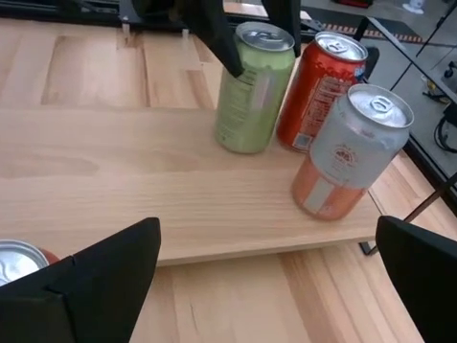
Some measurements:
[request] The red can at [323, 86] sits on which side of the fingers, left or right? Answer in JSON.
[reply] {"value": "right"}
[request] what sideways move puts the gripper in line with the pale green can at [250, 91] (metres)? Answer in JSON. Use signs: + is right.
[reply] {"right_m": -0.004}
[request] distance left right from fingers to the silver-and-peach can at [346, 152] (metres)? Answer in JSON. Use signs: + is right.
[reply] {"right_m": 0.072}
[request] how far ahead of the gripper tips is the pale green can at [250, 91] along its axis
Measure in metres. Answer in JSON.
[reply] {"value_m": 0.204}
